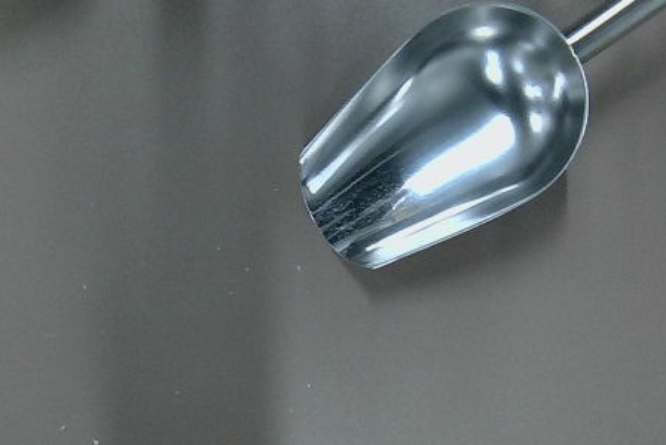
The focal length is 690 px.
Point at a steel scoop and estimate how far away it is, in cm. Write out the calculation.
Pixel: (446, 133)
Edges: (449, 12), (580, 144)
Size in pixels = sqrt((580 - 449)^2 + (144 - 12)^2) = 186 px
Actual size: about 8.9 cm
Distance = focal length * actual size / size in pixels = 690 * 8.9 / 186 = 33.0 cm
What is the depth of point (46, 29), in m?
0.368
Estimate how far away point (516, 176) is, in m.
0.337
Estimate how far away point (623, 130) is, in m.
0.363
